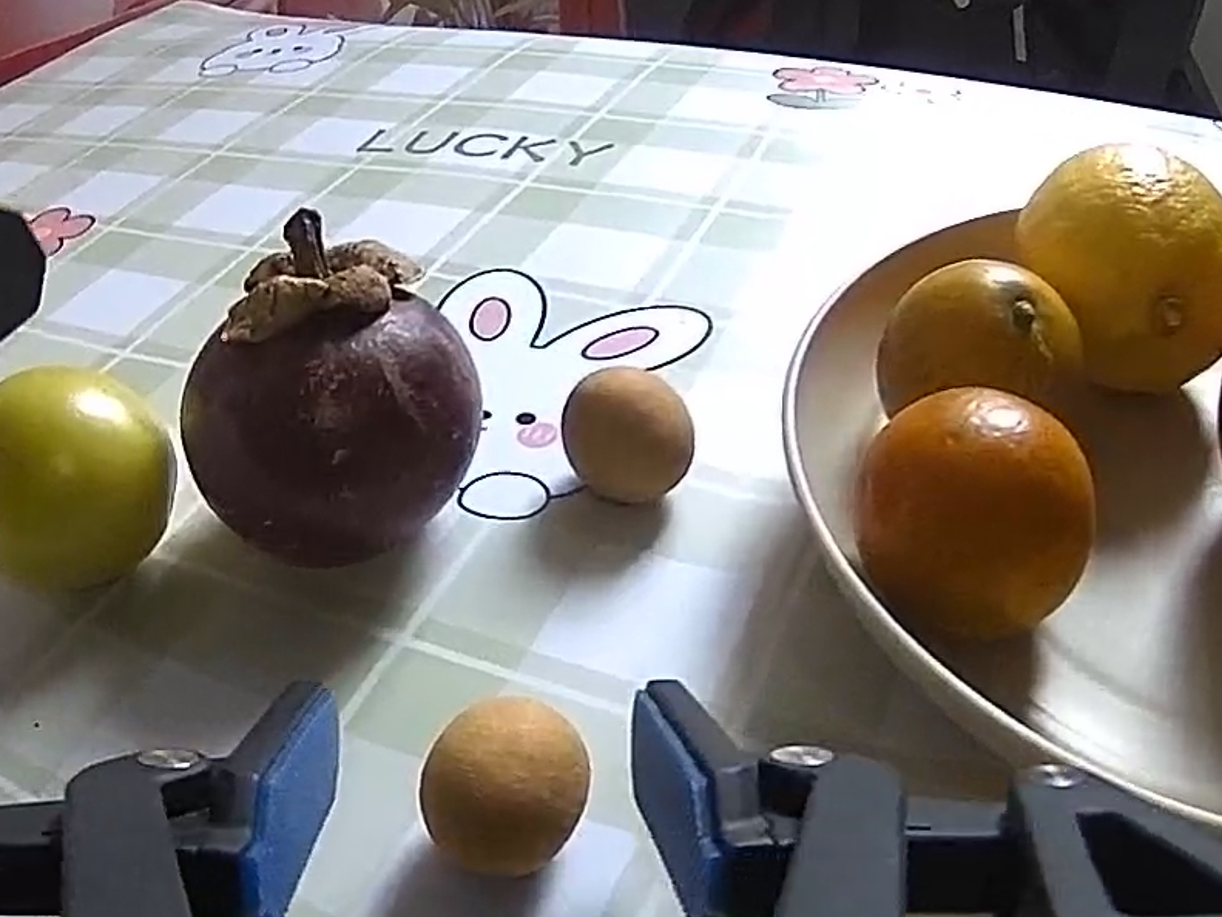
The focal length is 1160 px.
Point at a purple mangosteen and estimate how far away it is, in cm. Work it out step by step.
Location: (334, 433)
Edges: (249, 542), (412, 291)
Apparent span = sqrt((412 - 249)^2 + (542 - 291)^2) = 299 px
True span ≈ 5.7 cm
Depth = focal length * true span / apparent span = 1160 * 5.7 / 299 = 22.1 cm
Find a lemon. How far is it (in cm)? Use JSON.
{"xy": [1136, 247], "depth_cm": 20.2}
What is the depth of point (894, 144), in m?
0.367
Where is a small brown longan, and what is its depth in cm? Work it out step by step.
Location: (630, 436)
Edges: (627, 366), (627, 505)
Apparent span = 505 - 366 = 139 px
True span ≈ 2.8 cm
Depth = focal length * true span / apparent span = 1160 * 2.8 / 139 = 23.4 cm
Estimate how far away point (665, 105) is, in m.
0.411
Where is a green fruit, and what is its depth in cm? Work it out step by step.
Location: (67, 474)
Edges: (67, 366), (67, 592)
Apparent span = 592 - 366 = 226 px
True span ≈ 4.5 cm
Depth = focal length * true span / apparent span = 1160 * 4.5 / 226 = 23.1 cm
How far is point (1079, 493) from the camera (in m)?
0.169
